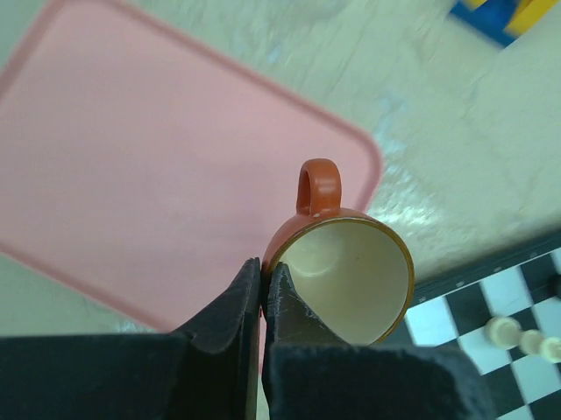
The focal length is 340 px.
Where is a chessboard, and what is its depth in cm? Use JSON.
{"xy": [507, 283], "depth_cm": 28.2}
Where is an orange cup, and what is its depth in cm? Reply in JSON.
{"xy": [349, 262], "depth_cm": 15.5}
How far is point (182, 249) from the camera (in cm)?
27.4
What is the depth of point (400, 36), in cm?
31.3
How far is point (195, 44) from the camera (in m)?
0.287
